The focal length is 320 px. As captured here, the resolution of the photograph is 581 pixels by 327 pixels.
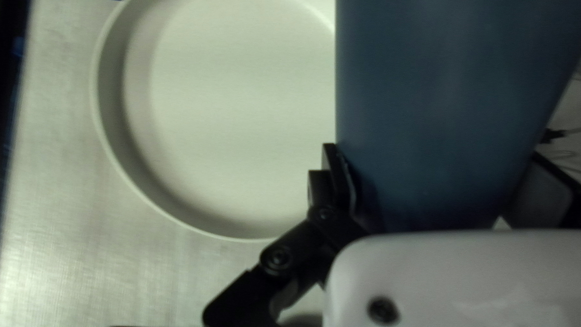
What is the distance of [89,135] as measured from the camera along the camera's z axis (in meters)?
0.268

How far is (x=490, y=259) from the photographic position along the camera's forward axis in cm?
7.6

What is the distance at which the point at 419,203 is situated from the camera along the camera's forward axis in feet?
0.367

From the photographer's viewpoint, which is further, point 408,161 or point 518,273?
point 408,161

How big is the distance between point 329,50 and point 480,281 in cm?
29.8

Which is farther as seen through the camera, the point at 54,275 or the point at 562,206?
the point at 54,275

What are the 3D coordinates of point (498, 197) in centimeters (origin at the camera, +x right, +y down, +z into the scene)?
(7.5, 1.3, 11.4)

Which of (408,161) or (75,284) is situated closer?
(408,161)

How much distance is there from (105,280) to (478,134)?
274 millimetres

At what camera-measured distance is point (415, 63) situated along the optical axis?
3.45 inches

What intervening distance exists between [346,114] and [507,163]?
5.4 cm

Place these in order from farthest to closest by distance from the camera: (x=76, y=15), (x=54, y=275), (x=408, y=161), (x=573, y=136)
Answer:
(x=573, y=136) > (x=76, y=15) > (x=54, y=275) > (x=408, y=161)

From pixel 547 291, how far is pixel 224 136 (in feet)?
0.844

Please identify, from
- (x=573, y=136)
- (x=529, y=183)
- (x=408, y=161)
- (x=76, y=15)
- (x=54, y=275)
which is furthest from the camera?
(x=573, y=136)

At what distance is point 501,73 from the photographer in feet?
0.266

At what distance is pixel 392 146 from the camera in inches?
4.17

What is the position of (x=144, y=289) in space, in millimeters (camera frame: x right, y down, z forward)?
(-113, 103, 260)

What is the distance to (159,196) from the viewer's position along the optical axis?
0.884 ft

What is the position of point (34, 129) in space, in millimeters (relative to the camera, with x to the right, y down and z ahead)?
(-200, -25, 259)

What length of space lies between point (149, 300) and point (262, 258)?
20.6 centimetres

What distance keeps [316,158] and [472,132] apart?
0.727 feet

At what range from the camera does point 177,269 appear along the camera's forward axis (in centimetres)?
26.9

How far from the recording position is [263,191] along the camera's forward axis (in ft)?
0.970
